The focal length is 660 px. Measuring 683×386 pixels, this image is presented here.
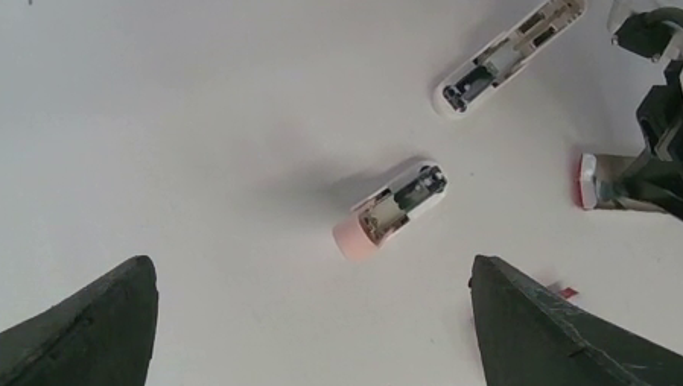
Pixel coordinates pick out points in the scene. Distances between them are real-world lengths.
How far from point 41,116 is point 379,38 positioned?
0.684ft

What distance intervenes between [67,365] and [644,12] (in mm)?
285

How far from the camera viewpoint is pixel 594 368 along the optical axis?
8.5cm

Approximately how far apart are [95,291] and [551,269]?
0.355 m

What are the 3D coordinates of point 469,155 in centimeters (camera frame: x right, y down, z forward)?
(8.1, -2.4, 42.2)

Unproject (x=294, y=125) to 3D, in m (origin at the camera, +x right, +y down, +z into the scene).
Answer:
(-0.029, -0.041, 0.398)

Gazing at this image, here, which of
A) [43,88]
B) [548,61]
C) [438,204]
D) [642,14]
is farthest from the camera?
[548,61]

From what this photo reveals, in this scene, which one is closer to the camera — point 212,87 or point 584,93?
point 212,87

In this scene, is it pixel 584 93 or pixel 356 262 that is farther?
pixel 584 93

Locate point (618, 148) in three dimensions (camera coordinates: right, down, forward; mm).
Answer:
(187, -30, 448)

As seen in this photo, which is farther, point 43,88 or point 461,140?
point 461,140

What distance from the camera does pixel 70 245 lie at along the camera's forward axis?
35.7 cm

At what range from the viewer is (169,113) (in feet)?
1.253

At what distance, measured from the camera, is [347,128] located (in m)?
0.406

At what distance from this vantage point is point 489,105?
1.414ft

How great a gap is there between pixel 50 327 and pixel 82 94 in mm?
303

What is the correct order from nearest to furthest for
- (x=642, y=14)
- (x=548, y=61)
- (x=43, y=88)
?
1. (x=642, y=14)
2. (x=43, y=88)
3. (x=548, y=61)

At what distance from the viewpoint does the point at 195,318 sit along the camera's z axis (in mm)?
366

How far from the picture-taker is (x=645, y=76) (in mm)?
464

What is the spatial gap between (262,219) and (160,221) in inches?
2.29

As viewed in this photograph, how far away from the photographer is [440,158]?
41.7cm

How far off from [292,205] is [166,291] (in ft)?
0.286

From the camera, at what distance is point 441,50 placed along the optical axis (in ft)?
1.410
